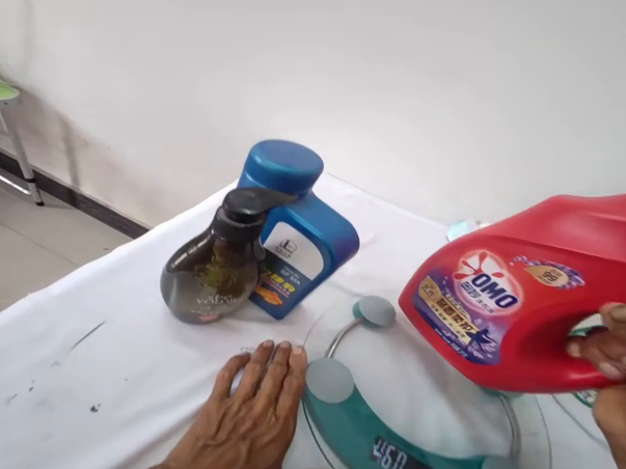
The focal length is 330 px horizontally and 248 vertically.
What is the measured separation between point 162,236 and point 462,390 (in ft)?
1.38

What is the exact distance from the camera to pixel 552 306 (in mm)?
252

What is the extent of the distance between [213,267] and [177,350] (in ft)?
0.50

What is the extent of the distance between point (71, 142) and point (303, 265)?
3.346ft

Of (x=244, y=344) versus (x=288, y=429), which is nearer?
(x=288, y=429)

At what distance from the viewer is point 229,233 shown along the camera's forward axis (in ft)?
0.75

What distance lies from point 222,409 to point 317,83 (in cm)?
72.6

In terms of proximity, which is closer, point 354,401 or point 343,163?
point 354,401

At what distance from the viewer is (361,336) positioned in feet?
1.30

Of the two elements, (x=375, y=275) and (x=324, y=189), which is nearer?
(x=375, y=275)

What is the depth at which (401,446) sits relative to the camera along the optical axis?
1.007 feet

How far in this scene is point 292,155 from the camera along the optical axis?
0.25 metres

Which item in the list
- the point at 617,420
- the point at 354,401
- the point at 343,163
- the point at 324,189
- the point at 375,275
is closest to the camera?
the point at 617,420

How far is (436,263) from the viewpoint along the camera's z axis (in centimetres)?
33.2

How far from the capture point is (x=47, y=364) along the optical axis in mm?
266

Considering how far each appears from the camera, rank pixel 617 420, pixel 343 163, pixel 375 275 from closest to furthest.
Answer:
pixel 617 420 → pixel 375 275 → pixel 343 163

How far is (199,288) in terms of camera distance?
0.25 metres

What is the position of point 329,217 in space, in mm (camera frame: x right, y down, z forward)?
(13, -19, 280)

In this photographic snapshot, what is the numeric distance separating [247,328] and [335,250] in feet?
0.56

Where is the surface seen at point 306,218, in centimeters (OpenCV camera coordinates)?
(-0.6, -1.7, 26.4)

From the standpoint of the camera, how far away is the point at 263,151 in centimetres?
24.2

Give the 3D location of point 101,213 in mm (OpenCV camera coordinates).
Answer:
(-770, -100, 1161)

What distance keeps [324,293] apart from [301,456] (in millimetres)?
203
